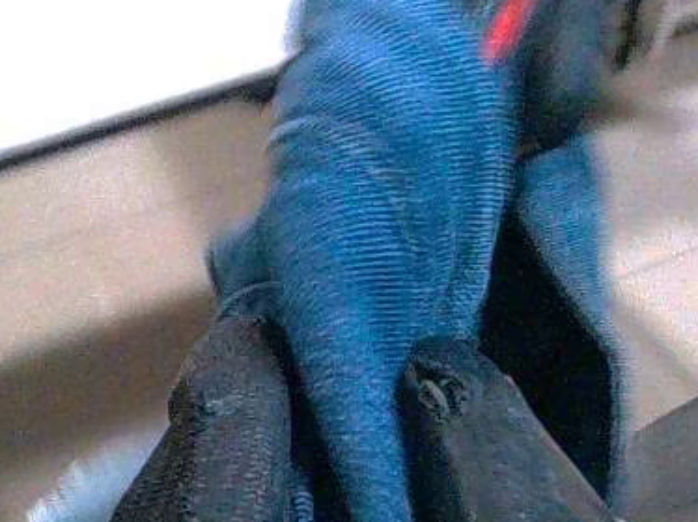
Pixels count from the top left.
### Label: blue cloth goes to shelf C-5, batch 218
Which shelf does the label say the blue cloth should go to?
Shelf C-5

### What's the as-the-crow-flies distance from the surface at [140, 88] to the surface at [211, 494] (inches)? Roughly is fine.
18 in.

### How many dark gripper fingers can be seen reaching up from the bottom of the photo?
Two

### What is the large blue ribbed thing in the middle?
A piece of fabric, maybe a garment

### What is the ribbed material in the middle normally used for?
Making clothes

